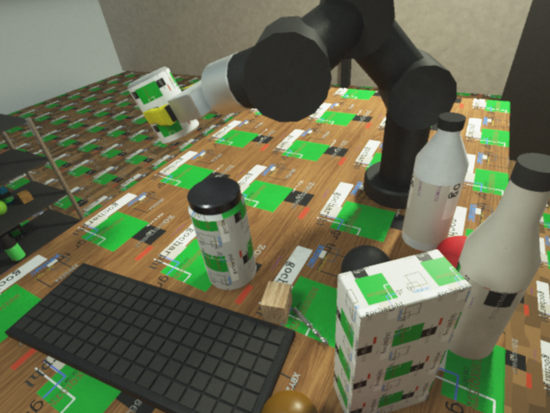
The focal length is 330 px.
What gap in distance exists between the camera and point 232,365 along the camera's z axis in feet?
1.22

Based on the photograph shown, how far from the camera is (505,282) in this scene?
29.3 centimetres

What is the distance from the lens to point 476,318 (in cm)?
33.1

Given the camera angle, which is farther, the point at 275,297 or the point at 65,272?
the point at 65,272

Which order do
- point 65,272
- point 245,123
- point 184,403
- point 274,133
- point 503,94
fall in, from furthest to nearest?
1. point 503,94
2. point 245,123
3. point 274,133
4. point 65,272
5. point 184,403

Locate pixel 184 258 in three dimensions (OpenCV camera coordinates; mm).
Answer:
(-145, 84, 535)

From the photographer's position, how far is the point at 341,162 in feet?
2.41

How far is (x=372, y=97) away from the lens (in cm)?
103.1

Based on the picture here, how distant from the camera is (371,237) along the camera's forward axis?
53.7 centimetres

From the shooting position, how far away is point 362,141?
80.4 cm

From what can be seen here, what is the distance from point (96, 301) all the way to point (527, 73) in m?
2.35

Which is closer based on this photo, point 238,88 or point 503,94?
point 238,88

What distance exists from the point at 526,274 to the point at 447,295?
11.0 centimetres

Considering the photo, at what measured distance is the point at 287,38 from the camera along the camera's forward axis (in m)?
0.33

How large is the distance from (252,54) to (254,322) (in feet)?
1.00

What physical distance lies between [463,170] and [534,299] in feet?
4.20

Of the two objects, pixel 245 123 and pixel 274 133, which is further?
pixel 245 123

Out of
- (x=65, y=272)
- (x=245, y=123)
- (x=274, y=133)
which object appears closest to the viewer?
(x=65, y=272)

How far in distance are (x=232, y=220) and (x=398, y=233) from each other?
285 mm

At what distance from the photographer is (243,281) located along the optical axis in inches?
18.36

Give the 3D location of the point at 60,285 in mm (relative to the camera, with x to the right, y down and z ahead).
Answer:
(-315, 116, 488)

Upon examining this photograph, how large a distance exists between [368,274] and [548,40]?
7.301 ft

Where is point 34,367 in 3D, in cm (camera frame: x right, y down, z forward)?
(-29.2, 19.6, 40.6)
